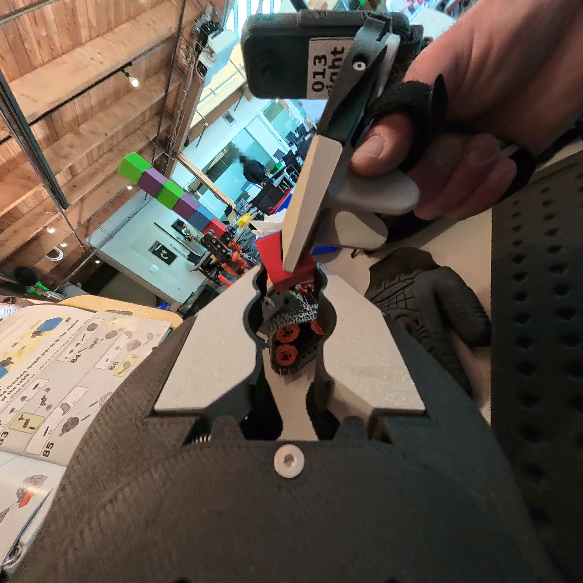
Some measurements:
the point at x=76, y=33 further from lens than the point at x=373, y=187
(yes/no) Yes.
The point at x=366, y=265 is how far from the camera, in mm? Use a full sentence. In camera coordinates, the point at x=366, y=265 has a depth of 418 millimetres.
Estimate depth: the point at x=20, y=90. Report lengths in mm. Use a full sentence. The range from the camera to the point at x=20, y=90 is 2477 millimetres.
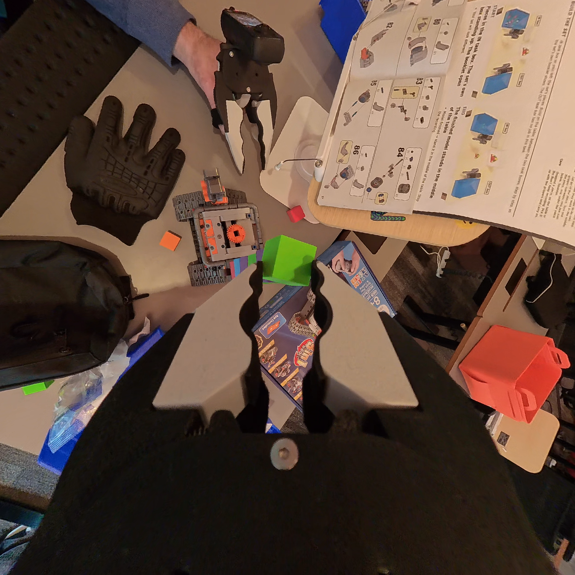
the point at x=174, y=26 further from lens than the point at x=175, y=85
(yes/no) No.
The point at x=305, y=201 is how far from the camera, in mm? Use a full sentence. In camera coordinates, the point at x=305, y=201 has a depth of 527 millimetres.
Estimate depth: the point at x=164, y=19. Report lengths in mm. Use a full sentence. The range from the camera to the point at x=164, y=19 is 338 millimetres.
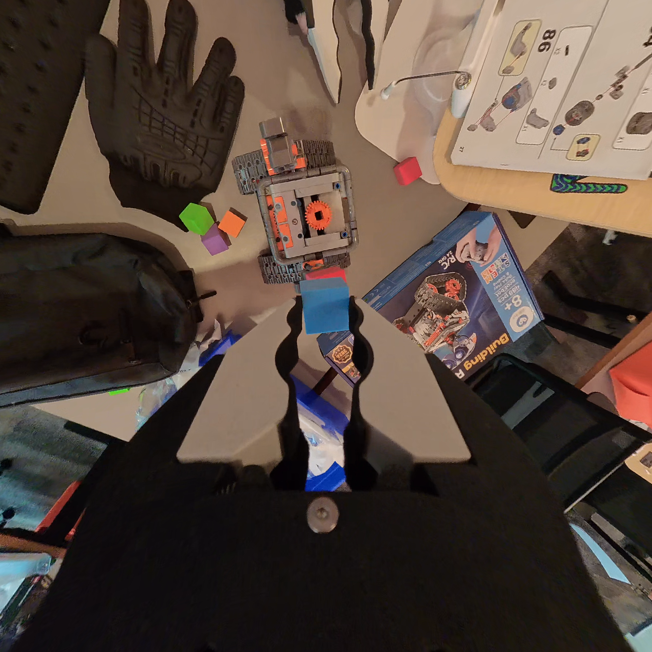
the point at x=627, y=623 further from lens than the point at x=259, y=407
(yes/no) Yes.
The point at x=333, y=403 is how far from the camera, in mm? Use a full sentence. In camera coordinates, the point at x=333, y=403 has a depth of 520 millimetres.
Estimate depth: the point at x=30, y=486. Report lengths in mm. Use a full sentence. The range from the camera to the point at x=30, y=486 is 1604 millimetres.
